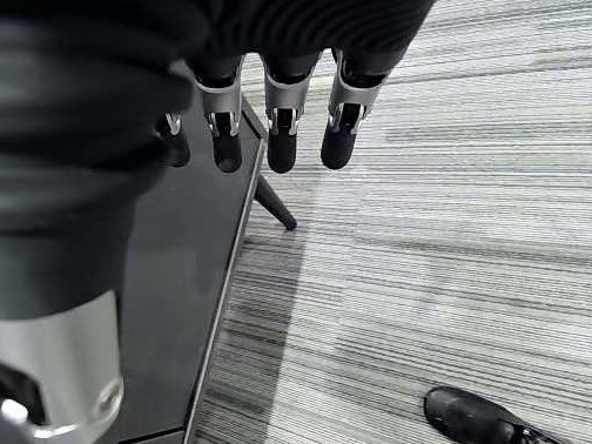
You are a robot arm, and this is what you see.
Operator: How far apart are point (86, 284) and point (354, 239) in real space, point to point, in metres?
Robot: 0.610
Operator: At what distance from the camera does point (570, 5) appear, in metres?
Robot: 0.704
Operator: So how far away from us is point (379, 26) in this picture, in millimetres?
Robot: 84
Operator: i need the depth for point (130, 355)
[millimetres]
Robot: 300
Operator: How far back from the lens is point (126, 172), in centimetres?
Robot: 6.5
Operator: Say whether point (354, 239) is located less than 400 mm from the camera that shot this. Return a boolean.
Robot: False
